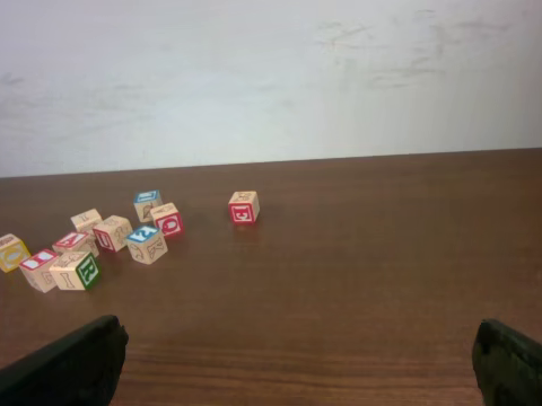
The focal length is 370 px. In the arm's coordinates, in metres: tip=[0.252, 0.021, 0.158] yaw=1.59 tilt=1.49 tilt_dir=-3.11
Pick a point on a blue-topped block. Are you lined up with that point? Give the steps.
Blue-topped block: at (147, 244)
Going straight down, the gripper lands: below the picture
Offset right in the picture ≈ -0.183 m
Offset up in the picture ≈ 0.265 m
Picture right, in the arm's axes = (cos(yaw), sin(yaw)) = (cos(1.59), sin(1.59)) = (-0.019, 1.000)
Picture up, in the arm's axes = (-sin(yaw), cos(yaw)) = (-1.000, -0.019)
Move = offset right × picture right + offset up × picture up = -0.183 × (-0.019, 1.000) + 0.265 × (-1.000, -0.019) = (-0.262, -0.188) m
Goal = tip + move = (0.252, 0.021) + (-0.262, -0.188) = (-0.010, -0.167) m
Length of the move = √((-0.262)² + (-0.188)²) = 0.322 m
Lined up (within 0.02 m)? 0.322 ≥ 0.02, so no
